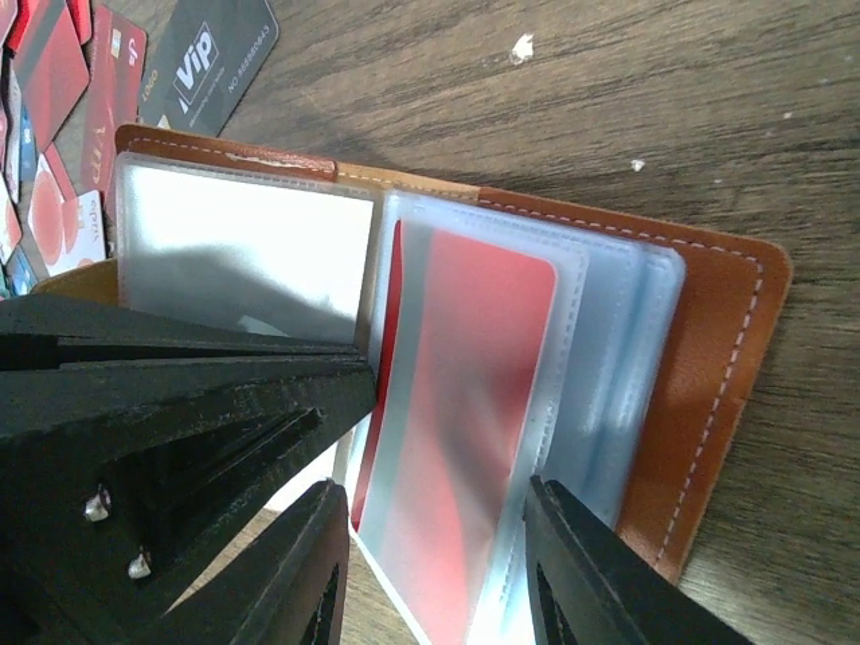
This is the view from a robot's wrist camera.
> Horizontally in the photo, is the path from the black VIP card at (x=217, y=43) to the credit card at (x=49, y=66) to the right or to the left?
Left
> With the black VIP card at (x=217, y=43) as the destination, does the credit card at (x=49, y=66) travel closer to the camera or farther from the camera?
Closer
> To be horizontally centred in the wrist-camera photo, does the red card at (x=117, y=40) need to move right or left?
Right
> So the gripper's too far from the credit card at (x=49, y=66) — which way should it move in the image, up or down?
Up
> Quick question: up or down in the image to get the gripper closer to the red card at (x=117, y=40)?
Up
